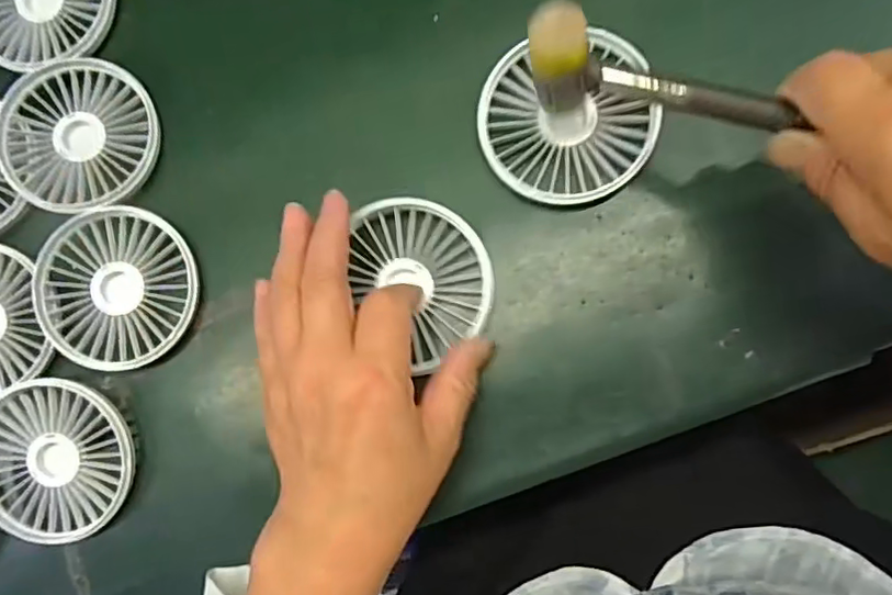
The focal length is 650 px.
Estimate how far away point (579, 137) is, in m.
0.322
